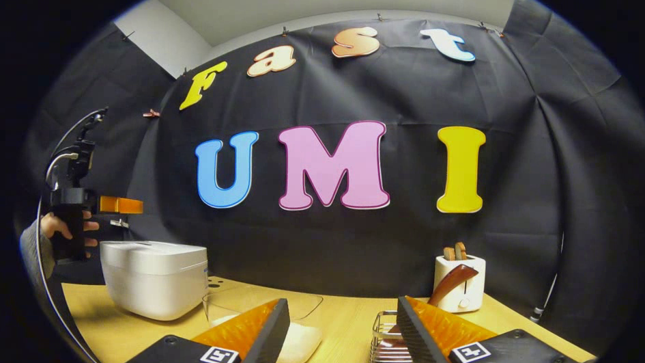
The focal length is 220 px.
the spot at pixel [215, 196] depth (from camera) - 79.9 centimetres
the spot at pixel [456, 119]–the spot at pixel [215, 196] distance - 94.8 centimetres
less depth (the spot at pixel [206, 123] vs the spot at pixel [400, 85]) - the spot at pixel [400, 85]
